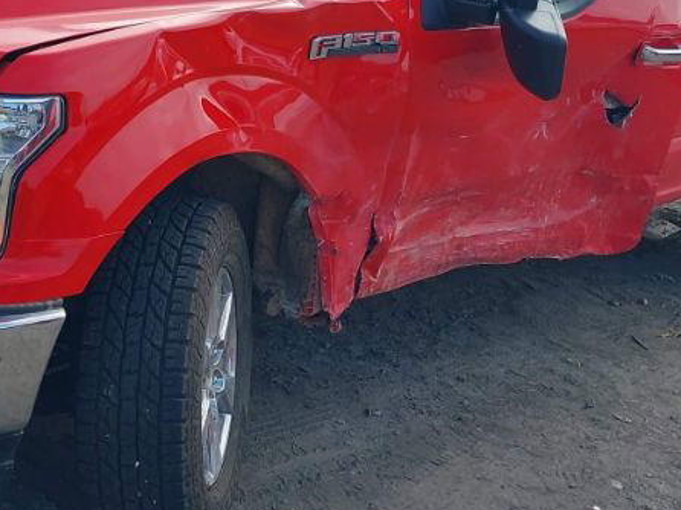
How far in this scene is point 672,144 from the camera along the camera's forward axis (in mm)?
4514

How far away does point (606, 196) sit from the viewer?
4.33m

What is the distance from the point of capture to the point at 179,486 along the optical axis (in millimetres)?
2801

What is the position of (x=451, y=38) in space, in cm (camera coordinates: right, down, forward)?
(29, -57, 339)

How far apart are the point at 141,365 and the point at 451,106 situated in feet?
4.07

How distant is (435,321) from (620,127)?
3.32 feet

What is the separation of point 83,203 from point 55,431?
106 centimetres

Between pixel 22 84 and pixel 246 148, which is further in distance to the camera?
pixel 246 148

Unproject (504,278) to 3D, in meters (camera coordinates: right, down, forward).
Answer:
(0.65, 0.09, 5.28)

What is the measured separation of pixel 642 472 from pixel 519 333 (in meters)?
0.94

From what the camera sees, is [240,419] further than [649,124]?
No

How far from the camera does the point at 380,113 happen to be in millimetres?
3249

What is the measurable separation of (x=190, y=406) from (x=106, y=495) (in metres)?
0.28

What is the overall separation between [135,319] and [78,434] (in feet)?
0.96

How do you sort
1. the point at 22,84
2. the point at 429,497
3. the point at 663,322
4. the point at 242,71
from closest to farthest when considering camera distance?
the point at 22,84, the point at 242,71, the point at 429,497, the point at 663,322

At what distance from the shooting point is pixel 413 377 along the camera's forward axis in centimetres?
429

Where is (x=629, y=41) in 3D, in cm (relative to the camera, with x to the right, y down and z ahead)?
(87, -65, 400)

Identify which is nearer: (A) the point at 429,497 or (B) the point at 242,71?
(B) the point at 242,71

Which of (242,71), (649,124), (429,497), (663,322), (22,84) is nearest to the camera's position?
(22,84)

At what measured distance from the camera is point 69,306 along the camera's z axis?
2679 mm

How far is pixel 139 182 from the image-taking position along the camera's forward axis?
255 centimetres

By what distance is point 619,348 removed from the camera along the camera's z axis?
4.85 meters

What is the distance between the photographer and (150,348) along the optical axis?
8.83 ft
